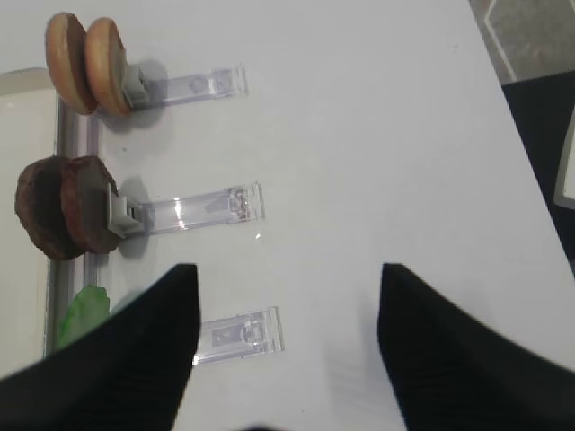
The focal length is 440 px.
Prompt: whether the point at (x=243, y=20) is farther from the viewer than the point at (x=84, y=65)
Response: yes

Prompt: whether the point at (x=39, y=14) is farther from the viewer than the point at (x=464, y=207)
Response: yes

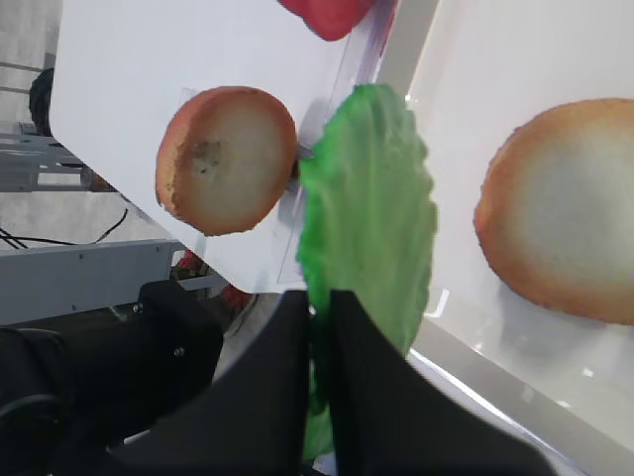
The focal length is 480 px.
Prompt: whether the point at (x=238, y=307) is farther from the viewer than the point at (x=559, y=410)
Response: yes

